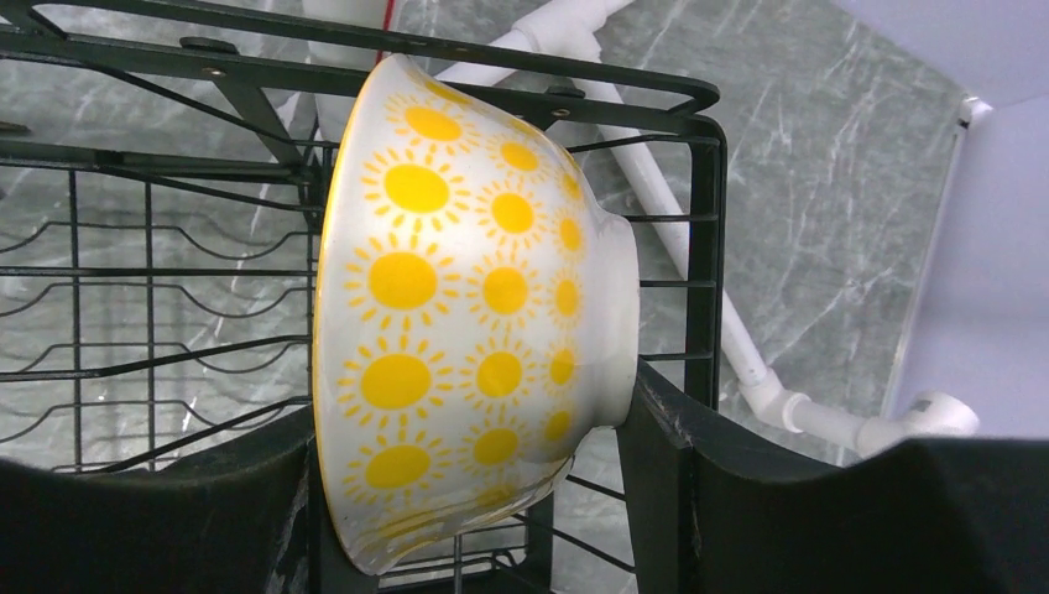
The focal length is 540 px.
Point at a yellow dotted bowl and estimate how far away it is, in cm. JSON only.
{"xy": [475, 333], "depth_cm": 8.9}
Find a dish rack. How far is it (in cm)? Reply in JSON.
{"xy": [147, 287], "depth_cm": 33.7}
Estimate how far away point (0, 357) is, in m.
0.315
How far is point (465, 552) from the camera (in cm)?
40.2
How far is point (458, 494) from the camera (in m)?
0.096
